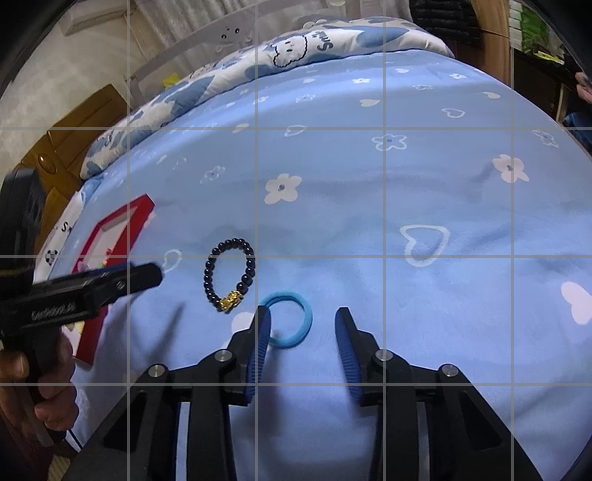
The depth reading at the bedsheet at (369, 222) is 6.7 inches.
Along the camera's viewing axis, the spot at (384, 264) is 5.7 inches out.
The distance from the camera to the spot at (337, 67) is 20.1 inches.
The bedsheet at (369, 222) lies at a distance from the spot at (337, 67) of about 25.0 inches.
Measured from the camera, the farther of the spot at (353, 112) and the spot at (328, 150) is the spot at (353, 112).
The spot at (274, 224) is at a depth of 8.0 inches.
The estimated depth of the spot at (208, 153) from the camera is 14.2 inches.
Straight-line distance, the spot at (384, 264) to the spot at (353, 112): 10.8 inches.
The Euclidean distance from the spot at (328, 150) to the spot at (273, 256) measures 5.9 inches.
